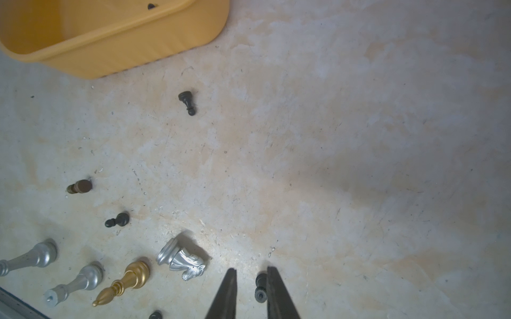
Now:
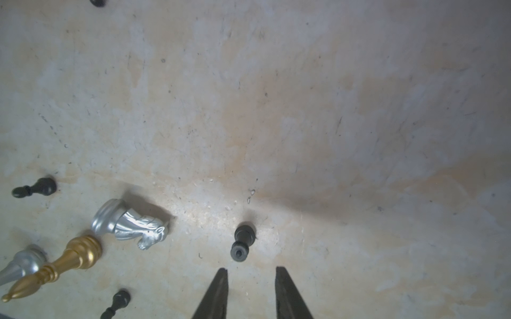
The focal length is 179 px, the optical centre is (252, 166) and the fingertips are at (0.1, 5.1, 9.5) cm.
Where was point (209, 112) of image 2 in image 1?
[250, 188]
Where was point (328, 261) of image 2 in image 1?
[325, 313]
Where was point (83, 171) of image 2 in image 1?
[152, 212]
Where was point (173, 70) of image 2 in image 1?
[231, 159]
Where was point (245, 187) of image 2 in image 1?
[268, 244]
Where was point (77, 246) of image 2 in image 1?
[136, 269]
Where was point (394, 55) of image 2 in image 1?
[375, 175]
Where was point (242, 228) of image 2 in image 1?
[262, 276]
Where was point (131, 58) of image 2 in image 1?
[204, 147]
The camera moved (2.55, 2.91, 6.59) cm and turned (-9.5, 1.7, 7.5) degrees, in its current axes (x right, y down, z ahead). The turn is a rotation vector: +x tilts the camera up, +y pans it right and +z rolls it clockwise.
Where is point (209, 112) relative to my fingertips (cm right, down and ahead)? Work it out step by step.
In image 1: (250, 188)
Lens distortion: small, but non-square pixels can throw off triangulation
Depth ≈ 13.5 cm
Right of the camera ≈ -3.3 cm
Down from the camera ≈ -3.8 cm
Offset = (right, down, depth) - fingertips = (-3.3, -3.8, 13.5) - (0.1, 5.1, 9.5) = (-3.4, -8.9, 4.0) cm
If I closed now, would that point be between the fingertips? no
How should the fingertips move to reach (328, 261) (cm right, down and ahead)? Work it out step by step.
In image 1: (325, 313)
Lens distortion: small
Corrected for the turn = (325, 313) rotated by (9.5, -1.7, -7.5) degrees = (326, 259)
Parallax in x = 326 - 328 = -2 px, too small to triangulate
Depth ≈ 14.4 cm
Right of the camera ≈ 6.1 cm
Down from the camera ≈ 7.1 cm
Offset = (right, down, depth) - fingertips = (6.1, 7.1, 14.4) - (0.1, 5.1, 9.5) = (6.0, 2.0, 4.9) cm
If I closed now, would that point be between the fingertips? no
